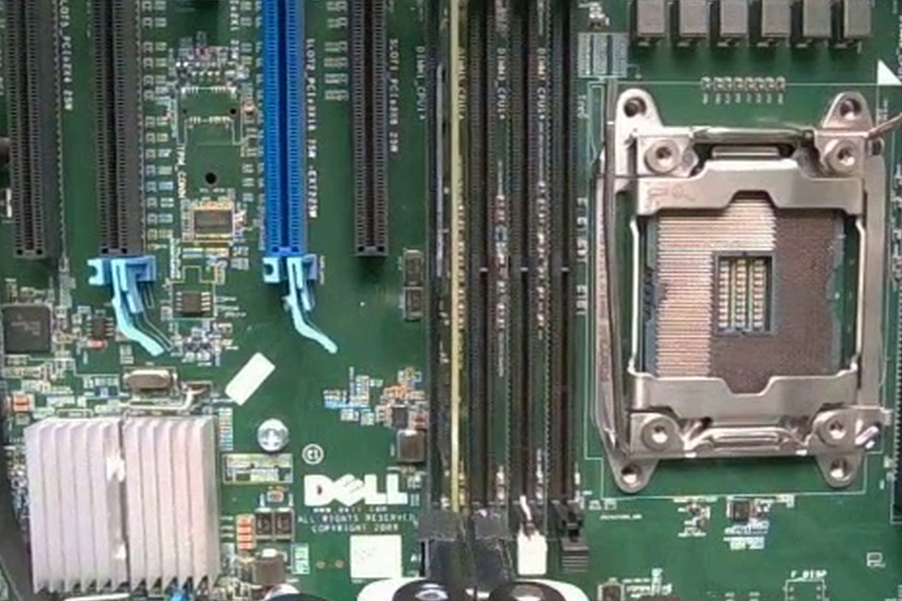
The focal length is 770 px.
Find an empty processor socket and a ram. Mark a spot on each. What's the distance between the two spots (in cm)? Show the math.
Empty processor socket: pixel (745, 293), depth ≈ 19.8 cm
Ram: pixel (456, 210), depth ≈ 18.9 cm
Offset across the image ≈ 7.8 cm
Depth offset = 19.8 - 18.9 = 0.9 cm
Distance = √(offset across the image² + depth offset²) = √(7.8² + 0.9²) = 7.9 cm
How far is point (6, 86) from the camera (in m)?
0.190
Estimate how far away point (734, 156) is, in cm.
19.4
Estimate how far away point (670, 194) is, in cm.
19.2
